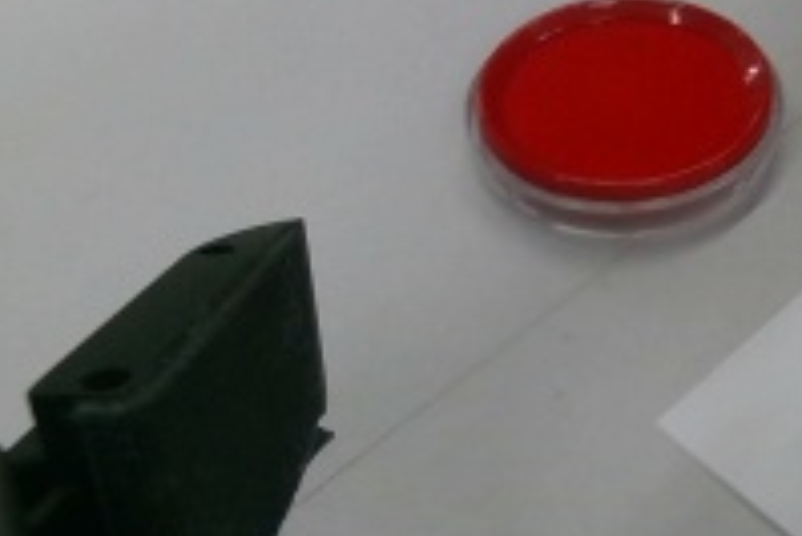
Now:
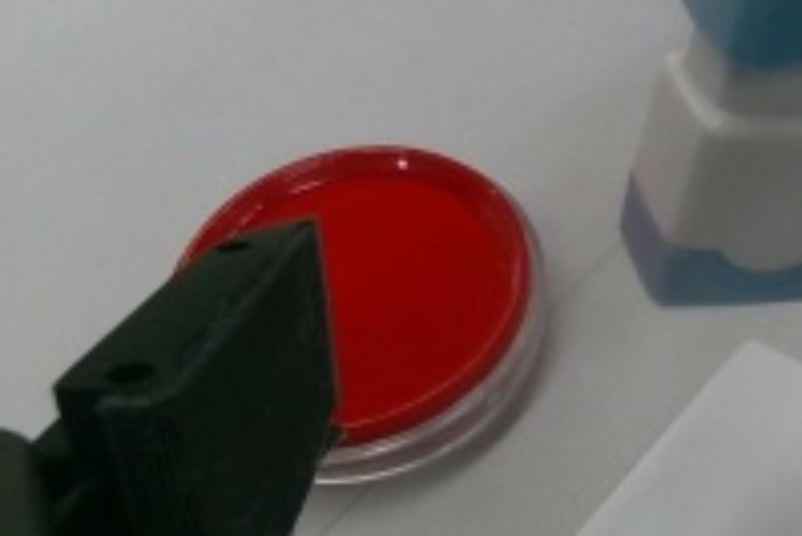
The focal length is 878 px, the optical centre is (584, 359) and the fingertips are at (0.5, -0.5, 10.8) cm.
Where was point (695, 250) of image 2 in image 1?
out of view
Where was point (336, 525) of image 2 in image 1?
[610, 266]
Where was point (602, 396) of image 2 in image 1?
out of view
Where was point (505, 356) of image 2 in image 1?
[752, 153]
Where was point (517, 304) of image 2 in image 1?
[758, 121]
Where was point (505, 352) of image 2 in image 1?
[752, 149]
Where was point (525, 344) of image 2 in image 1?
[762, 152]
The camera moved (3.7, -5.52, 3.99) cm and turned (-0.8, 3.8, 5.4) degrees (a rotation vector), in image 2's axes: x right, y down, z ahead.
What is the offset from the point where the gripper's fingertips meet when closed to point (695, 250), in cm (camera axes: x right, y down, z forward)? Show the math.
Match in image 1: out of view, so can't triangulate
Estimated depth ≈ 10.0 cm
Right of the camera = (x - centre x) * depth / focal length = (695 - 584) * 10.0 / 878 = 1.3 cm
Down from the camera = (y - centre y) * depth / focal length = (250 - 359) * 10.0 / 878 = -1.2 cm
Offset = (right, down, depth) - fingertips = (1.3, -1.2, 10.0) - (0.5, -0.5, 10.8) = (0.8, -0.7, -0.8) cm
Would the fingertips close on that exact spot? yes
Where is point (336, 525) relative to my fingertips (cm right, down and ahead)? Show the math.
Match in image 1: (610, 266)
Lens distortion: small
With the camera's turn undone = (610, 266) rotated by (0.8, -3.8, -5.4) degrees = (542, 254)
Shift in y = 254 - 525 = -271 px
Pixels from centre = 254 - 359 = -105 px
Depth = (focal length * move down - pixels from centre * move ahead) / shift = (878 * (-5.52) - (-105) * 3.99) / (-271) = (-4846.56 - (-418.95)) / (-271) = -4427.61 / (-271) = 16.3 cm
Right of the camera = (x - centre x) * depth / focal length = (336 - 584) * 16.3 / 878 = -4.6 cm
Down from the camera = (y - centre y) * depth / focal length = (525 - 359) * 16.3 / 878 = 3.1 cm
Offset = (right, down, depth) - fingertips = (-4.6, 3.1, 16.3) - (0.5, -0.5, 10.8) = (-5.1, 3.6, 5.5) cm
Would the fingertips close on that exact spot? no
